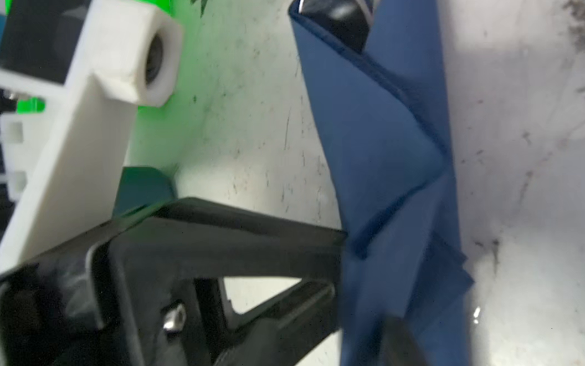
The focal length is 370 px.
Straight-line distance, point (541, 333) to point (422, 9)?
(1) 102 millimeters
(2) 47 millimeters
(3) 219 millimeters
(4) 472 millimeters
(1) 102 millimeters
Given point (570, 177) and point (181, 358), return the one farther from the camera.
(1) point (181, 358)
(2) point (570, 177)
(1) point (181, 358)
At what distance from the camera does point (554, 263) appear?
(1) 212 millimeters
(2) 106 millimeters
(2) 106 millimeters
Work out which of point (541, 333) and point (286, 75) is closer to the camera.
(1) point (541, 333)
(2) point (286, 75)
(1) point (541, 333)
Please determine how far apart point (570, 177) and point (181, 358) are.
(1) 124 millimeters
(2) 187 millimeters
(1) 124 millimeters
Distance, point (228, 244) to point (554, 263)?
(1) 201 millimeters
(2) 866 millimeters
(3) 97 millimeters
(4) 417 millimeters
(3) 97 millimeters
